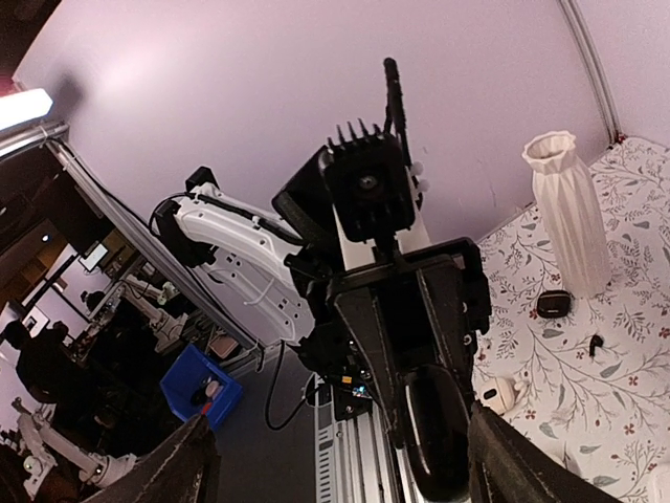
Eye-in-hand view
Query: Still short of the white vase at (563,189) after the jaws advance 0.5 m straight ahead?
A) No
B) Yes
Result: A
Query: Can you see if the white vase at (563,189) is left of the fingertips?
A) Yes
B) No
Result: B
